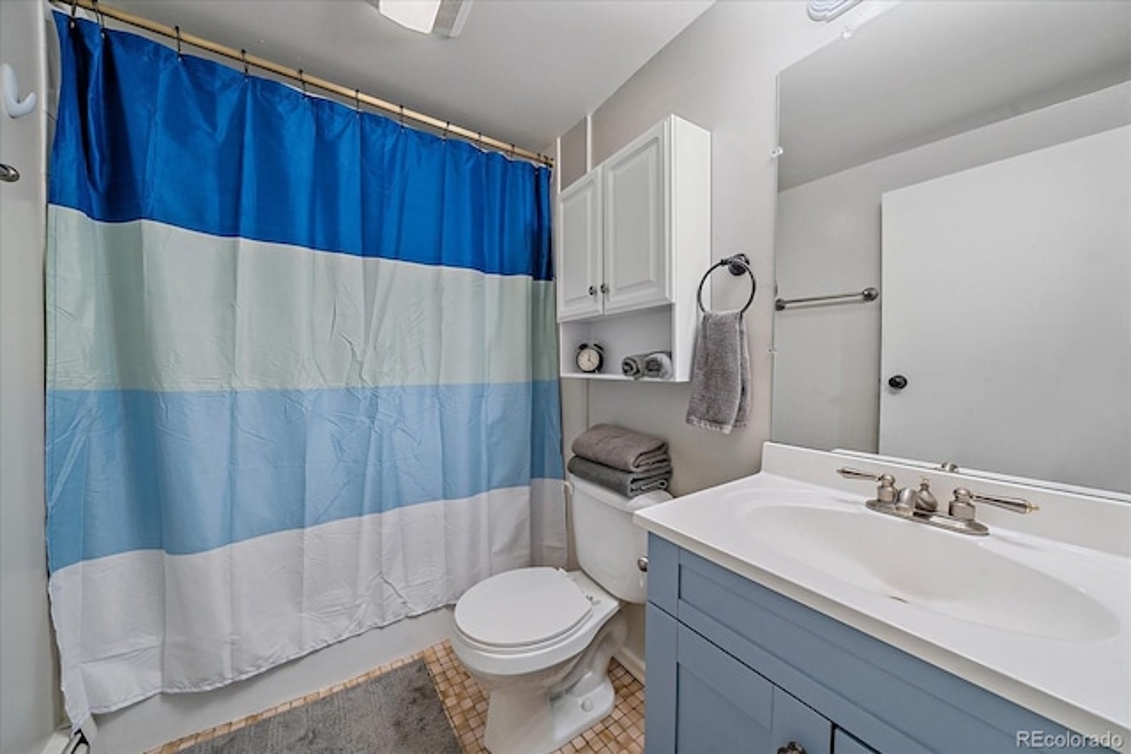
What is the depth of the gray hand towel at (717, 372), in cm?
109.4
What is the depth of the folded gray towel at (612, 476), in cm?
132.1
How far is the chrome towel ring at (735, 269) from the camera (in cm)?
112.2
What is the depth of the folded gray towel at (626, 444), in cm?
135.6
